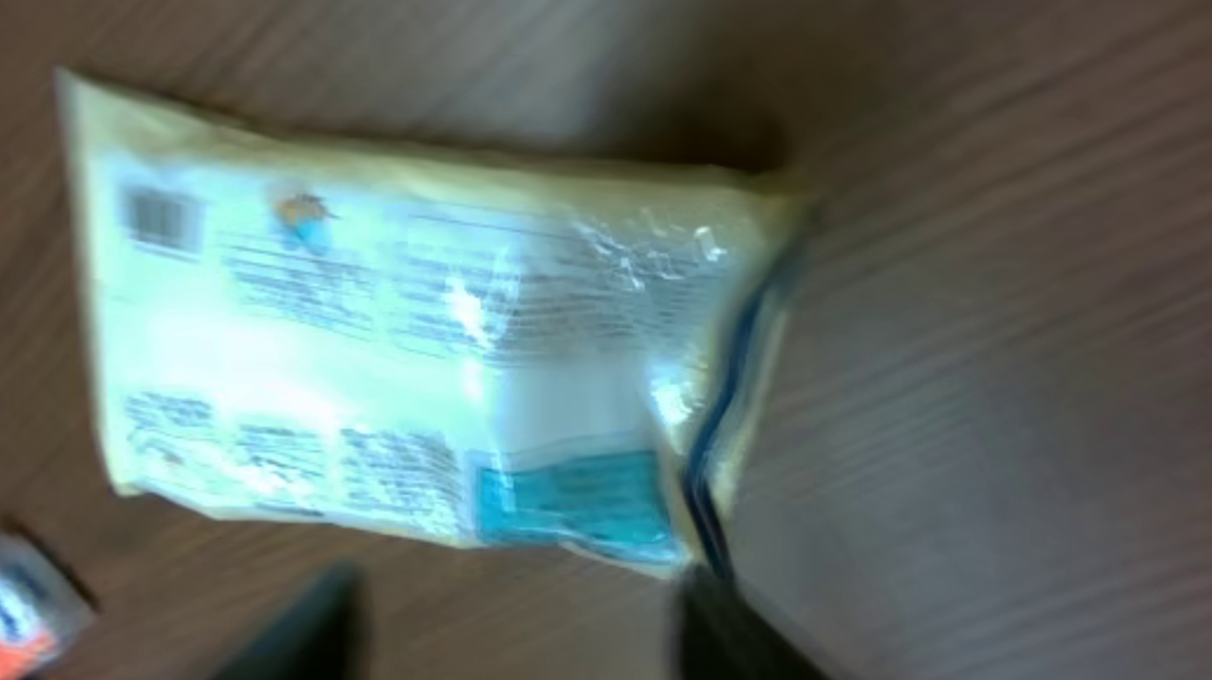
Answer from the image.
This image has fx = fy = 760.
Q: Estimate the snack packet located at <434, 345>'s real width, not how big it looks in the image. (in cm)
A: approximately 11.7 centimeters
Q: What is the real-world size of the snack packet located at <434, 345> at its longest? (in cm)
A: approximately 20.7 centimeters
